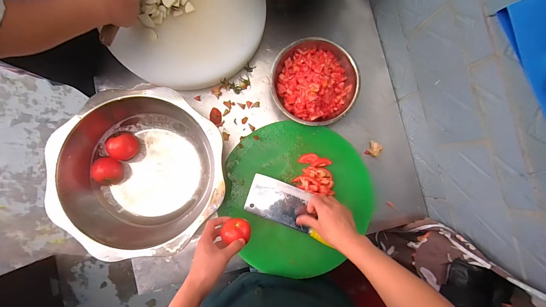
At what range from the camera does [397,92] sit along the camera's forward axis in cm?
71.3

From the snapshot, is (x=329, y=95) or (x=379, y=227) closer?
(x=329, y=95)

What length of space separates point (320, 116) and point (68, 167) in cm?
61.9

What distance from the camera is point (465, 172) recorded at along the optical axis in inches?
21.95

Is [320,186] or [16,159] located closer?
[320,186]

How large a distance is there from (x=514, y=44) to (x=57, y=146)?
0.917m

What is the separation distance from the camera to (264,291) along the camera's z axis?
1.706ft

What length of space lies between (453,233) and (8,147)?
192.5cm

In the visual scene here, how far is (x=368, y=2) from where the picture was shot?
74.9cm

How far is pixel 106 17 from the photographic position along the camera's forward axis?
52.8 centimetres

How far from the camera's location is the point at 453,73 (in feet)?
1.711

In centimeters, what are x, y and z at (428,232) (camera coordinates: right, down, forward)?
(39.8, 20.1, 64.5)

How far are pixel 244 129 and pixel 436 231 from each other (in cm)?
55.8

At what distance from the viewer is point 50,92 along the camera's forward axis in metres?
1.306

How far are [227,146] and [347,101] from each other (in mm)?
353

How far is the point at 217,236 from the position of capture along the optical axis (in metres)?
0.547

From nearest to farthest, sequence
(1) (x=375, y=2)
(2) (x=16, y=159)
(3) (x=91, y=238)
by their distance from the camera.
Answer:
1. (3) (x=91, y=238)
2. (1) (x=375, y=2)
3. (2) (x=16, y=159)

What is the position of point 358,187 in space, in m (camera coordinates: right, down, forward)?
(0.219, 0.087, 0.647)

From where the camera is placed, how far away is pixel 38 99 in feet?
4.298

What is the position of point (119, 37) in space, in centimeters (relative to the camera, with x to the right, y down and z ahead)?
(-39.0, -29.3, 64.1)

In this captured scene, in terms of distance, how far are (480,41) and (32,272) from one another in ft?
5.814

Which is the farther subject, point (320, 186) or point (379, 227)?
point (379, 227)

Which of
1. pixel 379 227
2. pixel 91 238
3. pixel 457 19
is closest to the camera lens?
pixel 457 19
